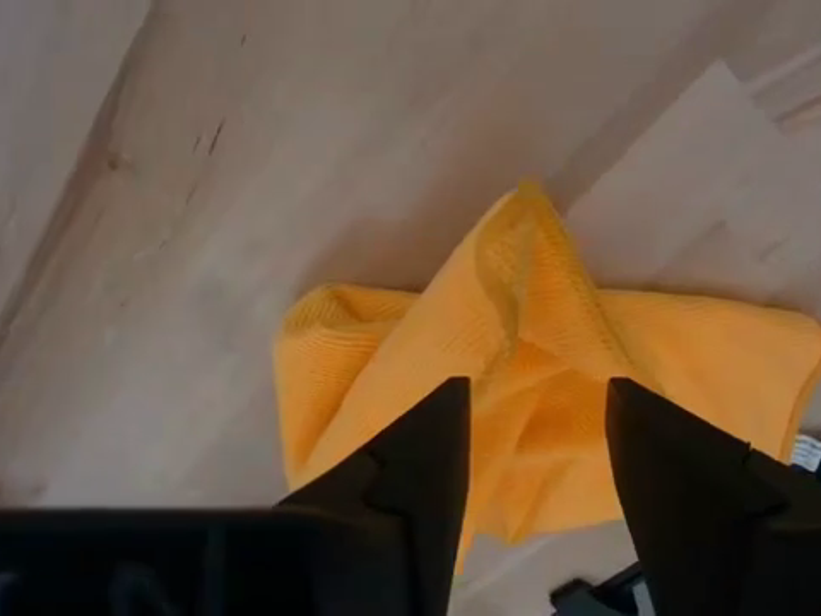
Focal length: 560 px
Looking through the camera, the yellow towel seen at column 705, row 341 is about 225 millimeters away.
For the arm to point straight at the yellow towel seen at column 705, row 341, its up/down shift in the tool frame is 32 millimeters down.
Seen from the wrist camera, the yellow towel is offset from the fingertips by 75 millimeters right.
